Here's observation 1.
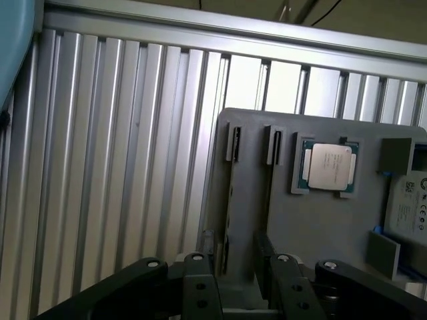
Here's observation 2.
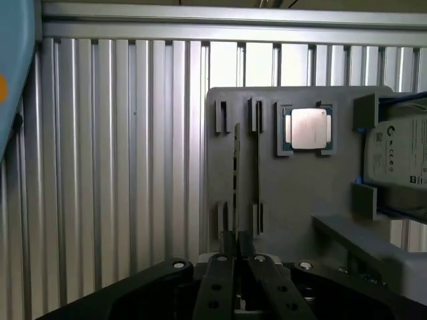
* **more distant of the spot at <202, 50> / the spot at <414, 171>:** The spot at <202, 50>
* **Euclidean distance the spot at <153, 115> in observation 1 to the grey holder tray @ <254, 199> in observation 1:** 13cm
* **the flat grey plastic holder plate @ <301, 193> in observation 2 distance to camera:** 29cm
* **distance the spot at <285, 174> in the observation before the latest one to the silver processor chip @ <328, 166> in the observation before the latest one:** 4cm
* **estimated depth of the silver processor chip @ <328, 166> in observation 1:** 24cm
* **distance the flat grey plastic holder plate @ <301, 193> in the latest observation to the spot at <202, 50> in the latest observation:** 19cm
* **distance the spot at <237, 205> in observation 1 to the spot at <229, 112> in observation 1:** 9cm
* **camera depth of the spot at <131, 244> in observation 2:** 29cm
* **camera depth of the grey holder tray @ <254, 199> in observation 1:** 25cm
